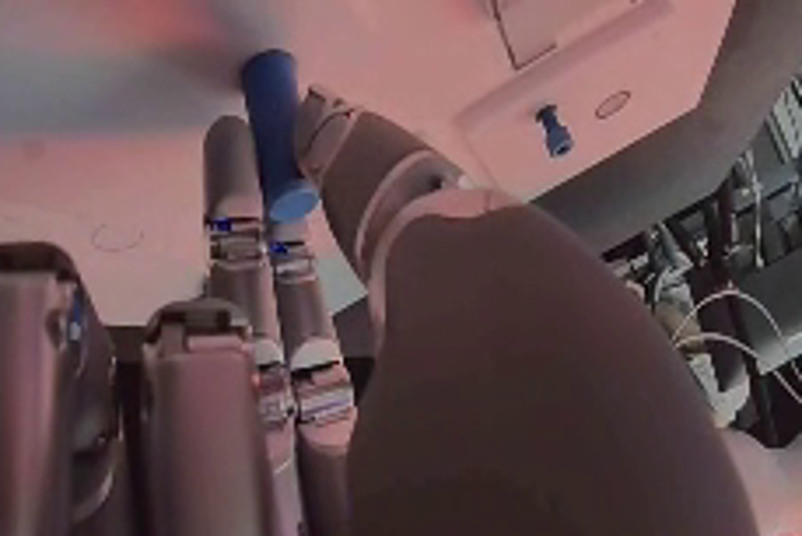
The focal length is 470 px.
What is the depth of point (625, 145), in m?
0.317
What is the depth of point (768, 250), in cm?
124.5
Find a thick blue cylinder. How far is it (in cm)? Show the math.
Position in the image: (271, 85)
Endpoints: (265, 54), (294, 220)
Apparent size = sqrt((294 - 265)**2 + (220 - 54)**2) = 169 px
Actual size ~ 4.3 cm
Distance from the camera = focal length * actual size / apparent size = 470 * 4.3 / 169 = 12.0 cm
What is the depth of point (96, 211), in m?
0.166
